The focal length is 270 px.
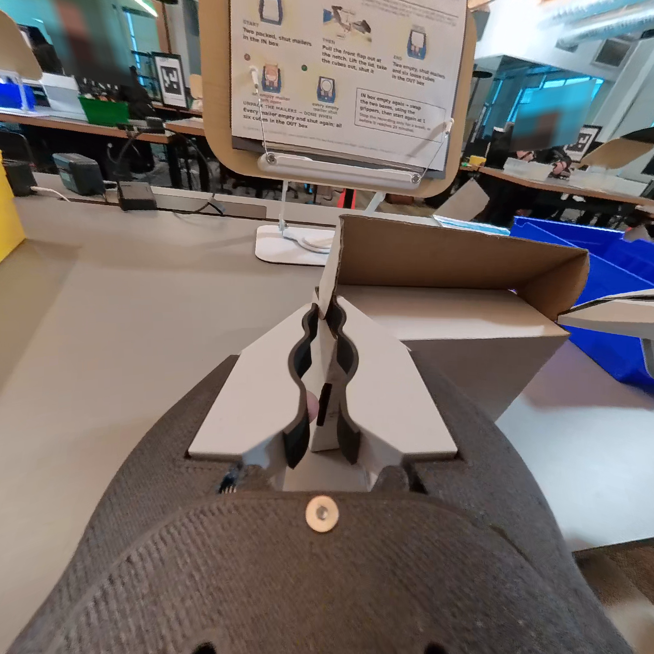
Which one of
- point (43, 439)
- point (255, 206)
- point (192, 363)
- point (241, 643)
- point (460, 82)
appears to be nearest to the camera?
point (241, 643)

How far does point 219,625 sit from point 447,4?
557mm

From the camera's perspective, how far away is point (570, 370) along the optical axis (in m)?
0.31

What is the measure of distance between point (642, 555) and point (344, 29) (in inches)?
58.31

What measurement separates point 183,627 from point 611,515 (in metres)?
0.28

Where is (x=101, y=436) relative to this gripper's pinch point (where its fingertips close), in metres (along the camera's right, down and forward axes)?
(-0.148, 0.087, 0.028)

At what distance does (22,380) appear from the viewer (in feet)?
0.67

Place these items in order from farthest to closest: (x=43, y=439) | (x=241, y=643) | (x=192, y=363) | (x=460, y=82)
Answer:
(x=460, y=82), (x=192, y=363), (x=43, y=439), (x=241, y=643)

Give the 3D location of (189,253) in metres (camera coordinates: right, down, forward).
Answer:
(-0.203, -0.109, 0.406)

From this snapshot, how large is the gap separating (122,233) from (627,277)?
662mm

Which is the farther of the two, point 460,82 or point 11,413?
point 460,82

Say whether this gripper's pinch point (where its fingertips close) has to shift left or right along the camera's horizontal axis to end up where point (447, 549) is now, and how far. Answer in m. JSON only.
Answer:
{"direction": "right", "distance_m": 0.020}

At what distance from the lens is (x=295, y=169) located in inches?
13.17

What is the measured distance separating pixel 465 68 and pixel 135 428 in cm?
54.3

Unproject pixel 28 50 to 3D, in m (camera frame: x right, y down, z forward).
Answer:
(-1.342, -1.244, 1.233)

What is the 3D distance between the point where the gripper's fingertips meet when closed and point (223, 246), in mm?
354

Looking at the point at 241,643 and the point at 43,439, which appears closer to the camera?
the point at 241,643

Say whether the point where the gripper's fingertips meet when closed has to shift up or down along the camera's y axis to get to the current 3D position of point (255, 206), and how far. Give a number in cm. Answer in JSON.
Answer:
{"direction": "up", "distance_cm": 26.6}

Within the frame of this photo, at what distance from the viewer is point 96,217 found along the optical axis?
0.46 m

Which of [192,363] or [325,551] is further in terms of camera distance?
[192,363]

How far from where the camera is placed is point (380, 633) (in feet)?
0.12

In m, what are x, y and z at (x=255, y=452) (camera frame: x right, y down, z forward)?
(-0.017, 0.029, 0.064)

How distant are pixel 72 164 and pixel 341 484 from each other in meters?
0.70

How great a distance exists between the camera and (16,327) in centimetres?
24.4

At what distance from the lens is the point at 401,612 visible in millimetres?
40

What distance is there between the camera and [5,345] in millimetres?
227

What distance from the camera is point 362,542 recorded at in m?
0.05
